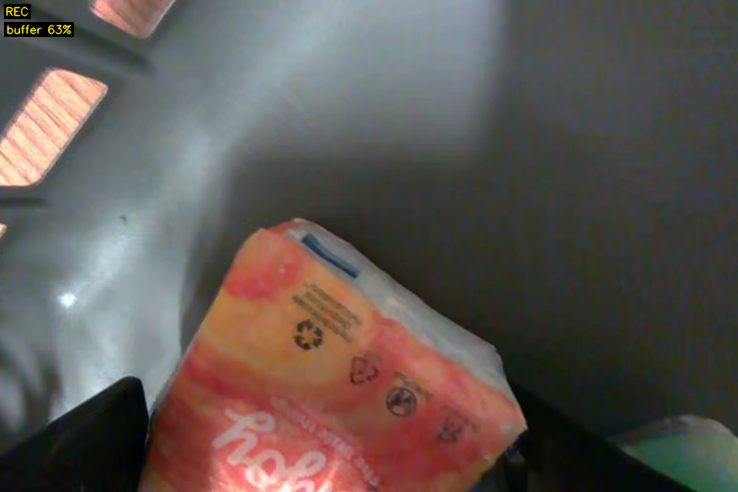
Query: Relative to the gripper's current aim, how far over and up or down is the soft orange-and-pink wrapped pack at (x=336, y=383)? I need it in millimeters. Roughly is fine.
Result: Right by 5 millimetres, up by 23 millimetres.
